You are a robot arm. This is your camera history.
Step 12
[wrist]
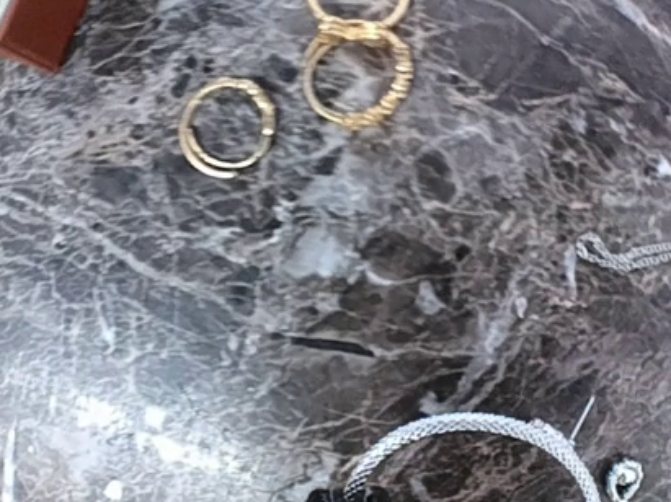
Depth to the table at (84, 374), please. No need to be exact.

Around 12 cm.

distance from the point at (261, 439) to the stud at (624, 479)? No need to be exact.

Approximately 8 cm.

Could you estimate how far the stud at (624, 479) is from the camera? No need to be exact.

Close to 11 cm.

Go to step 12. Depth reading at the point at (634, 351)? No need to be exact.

Its depth is about 11 cm.

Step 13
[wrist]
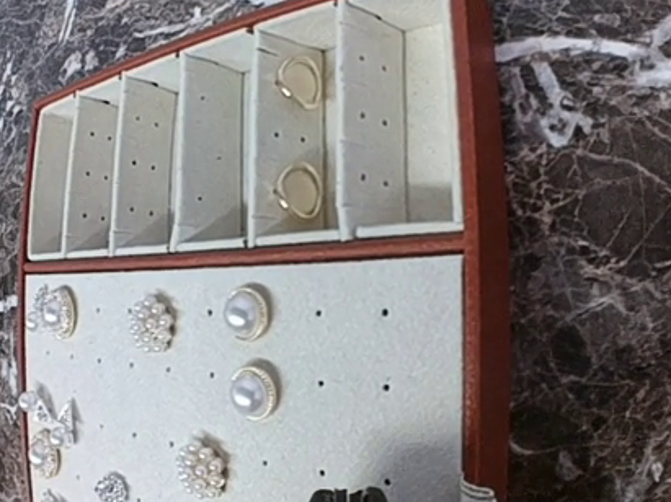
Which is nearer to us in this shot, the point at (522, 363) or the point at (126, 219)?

Closer: the point at (522, 363)

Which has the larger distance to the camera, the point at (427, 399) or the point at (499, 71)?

The point at (499, 71).

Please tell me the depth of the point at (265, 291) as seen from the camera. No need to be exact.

12 cm from the camera.

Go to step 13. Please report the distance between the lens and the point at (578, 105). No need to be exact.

Maybe 11 cm.

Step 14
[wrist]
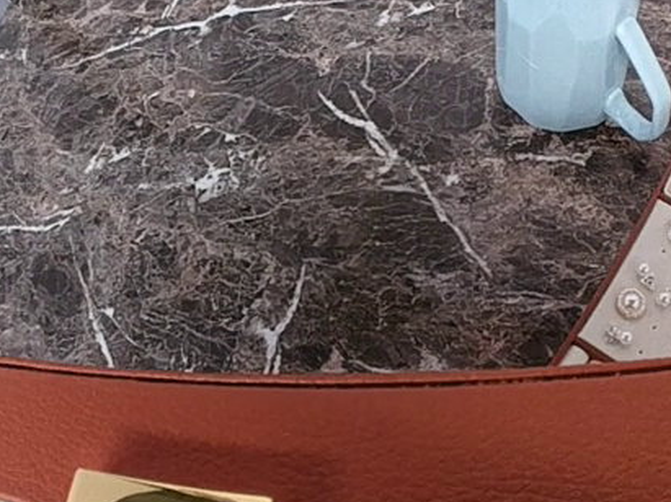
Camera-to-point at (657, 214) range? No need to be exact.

It's roughly 26 cm from the lens.

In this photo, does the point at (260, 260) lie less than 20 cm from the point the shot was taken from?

no

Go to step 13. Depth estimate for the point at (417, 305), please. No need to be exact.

It's roughly 10 cm from the lens.

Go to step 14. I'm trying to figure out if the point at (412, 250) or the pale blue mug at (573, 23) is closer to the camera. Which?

The closer one is the pale blue mug at (573, 23).

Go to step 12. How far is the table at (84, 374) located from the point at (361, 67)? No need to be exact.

Approximately 9 cm.

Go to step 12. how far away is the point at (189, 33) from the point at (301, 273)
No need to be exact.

approx 6 cm

